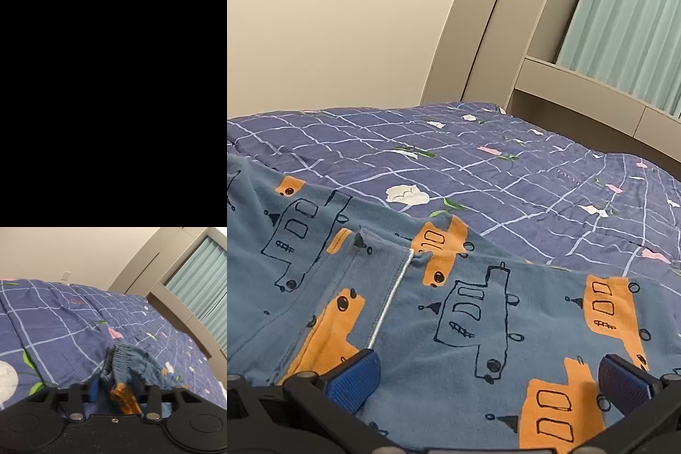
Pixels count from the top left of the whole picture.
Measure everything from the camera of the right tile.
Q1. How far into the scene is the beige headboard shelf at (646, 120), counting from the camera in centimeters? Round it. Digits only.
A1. 149

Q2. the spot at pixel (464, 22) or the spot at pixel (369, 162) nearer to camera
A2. spot at pixel (369, 162)

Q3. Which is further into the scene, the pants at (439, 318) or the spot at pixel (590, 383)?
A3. pants at (439, 318)

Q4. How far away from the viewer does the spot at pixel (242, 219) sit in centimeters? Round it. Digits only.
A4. 21

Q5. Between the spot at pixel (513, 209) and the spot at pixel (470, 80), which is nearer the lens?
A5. spot at pixel (513, 209)

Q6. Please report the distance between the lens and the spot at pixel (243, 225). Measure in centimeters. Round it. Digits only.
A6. 20

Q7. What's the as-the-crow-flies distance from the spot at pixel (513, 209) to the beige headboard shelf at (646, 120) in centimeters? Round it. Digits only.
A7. 153

